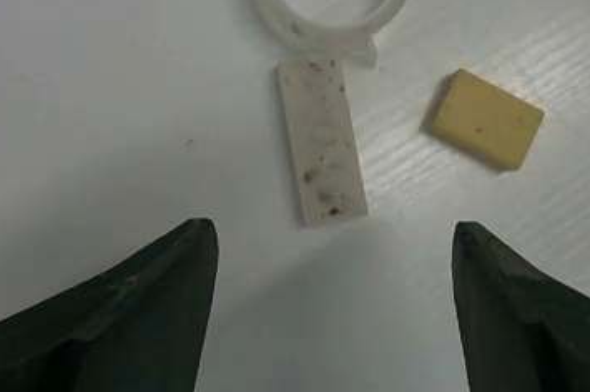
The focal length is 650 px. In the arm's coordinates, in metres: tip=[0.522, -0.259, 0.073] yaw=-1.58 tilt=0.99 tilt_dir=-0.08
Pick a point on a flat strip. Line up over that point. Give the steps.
Flat strip: pixel (324, 142)
Where the gripper would land: (319, 231)
Offset right in the image ≈ 0.002 m
Offset up in the image ≈ 0.029 m
Image right, in the arm's axes = (cos(yaw), sin(yaw)) = (cos(-1.58), sin(-1.58)) = (-0.009, -1.000)
Image up, in the arm's axes = (-sin(yaw), cos(yaw)) = (1.000, -0.009)
Move = offset right · image right + offset up · image up = 0.002 · (-0.009, -1.000) + 0.029 · (1.000, -0.009) = (0.029, -0.002) m
Target = tip + move = (0.522, -0.259) + (0.029, -0.002) = (0.551, -0.261) m
Length of the move = √(0.029² + (-0.002)²) = 0.029 m
Lined up already (within 0.02 m)? 0.029 ≥ 0.02, so no
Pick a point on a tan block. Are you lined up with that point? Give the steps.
Tan block: pixel (487, 117)
Where the gripper would land: (319, 231)
Offset right in the image ≈ 0.056 m
Offset up in the image ≈ 0.037 m
Image right, in the arm's axes = (cos(yaw), sin(yaw)) = (cos(-1.58), sin(-1.58)) = (-0.009, -1.000)
Image up, in the arm's axes = (-sin(yaw), cos(yaw)) = (1.000, -0.009)
Move = offset right · image right + offset up · image up = 0.056 · (-0.009, -1.000) + 0.037 · (1.000, -0.009) = (0.036, -0.056) m
Target = tip + move = (0.522, -0.259) + (0.036, -0.056) = (0.558, -0.315) m
Length of the move = √(0.036² + (-0.056)²) = 0.067 m
Lined up (within 0.02 m)? 0.067 ≥ 0.02, so no
